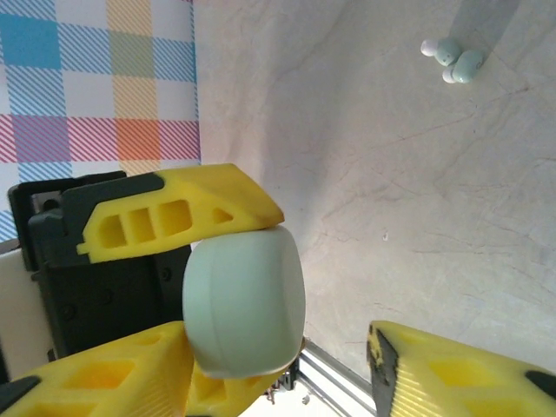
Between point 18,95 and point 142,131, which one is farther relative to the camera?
point 142,131

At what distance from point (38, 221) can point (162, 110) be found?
0.694 m

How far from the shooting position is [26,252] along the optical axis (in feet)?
0.422

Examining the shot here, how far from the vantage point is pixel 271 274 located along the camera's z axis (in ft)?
0.277

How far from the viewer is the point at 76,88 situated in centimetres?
66.9

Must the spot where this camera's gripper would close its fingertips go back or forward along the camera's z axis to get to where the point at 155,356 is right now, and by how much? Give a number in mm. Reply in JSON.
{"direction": "back", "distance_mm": 23}

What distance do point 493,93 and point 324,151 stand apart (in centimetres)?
18.6

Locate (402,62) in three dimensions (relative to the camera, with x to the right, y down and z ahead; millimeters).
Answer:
(111, -126, 291)

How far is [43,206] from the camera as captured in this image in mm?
132

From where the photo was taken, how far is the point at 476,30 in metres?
0.237

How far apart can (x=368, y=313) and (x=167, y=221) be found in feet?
0.984

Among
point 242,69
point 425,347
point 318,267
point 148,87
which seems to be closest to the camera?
point 425,347

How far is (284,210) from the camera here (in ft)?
1.564

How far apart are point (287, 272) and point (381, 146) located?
0.261m

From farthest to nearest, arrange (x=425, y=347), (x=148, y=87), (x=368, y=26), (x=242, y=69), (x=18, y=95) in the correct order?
(x=148, y=87)
(x=18, y=95)
(x=242, y=69)
(x=368, y=26)
(x=425, y=347)

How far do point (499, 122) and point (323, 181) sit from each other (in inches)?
7.70

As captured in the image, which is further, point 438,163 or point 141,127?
point 141,127

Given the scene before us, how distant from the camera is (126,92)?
28.12 inches

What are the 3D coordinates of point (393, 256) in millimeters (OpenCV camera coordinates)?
(112, 44, 321)

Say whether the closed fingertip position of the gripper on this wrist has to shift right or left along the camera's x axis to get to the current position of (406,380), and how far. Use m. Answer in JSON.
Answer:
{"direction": "right", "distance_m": 0.024}

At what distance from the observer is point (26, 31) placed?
0.620 m

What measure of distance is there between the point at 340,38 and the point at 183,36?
53.9 centimetres

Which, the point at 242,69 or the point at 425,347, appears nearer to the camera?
the point at 425,347

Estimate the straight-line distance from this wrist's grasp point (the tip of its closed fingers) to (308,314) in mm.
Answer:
374

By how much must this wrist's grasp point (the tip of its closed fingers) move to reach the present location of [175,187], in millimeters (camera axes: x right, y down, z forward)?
(-32, -42, 11)

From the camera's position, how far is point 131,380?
0.204ft

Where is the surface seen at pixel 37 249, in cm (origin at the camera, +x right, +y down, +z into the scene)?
(-8.4, 1.4, 12.1)
